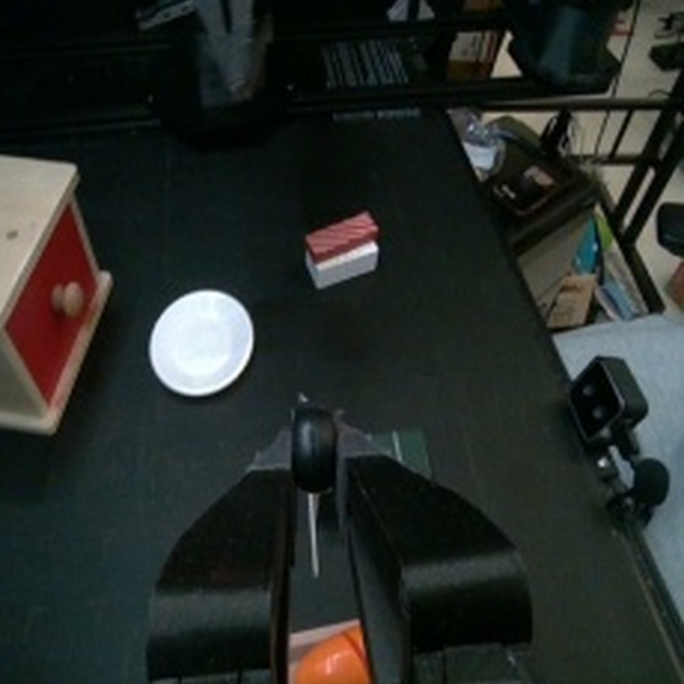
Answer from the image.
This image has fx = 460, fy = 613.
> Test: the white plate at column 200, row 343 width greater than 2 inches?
yes
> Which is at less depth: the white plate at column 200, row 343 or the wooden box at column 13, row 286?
wooden box
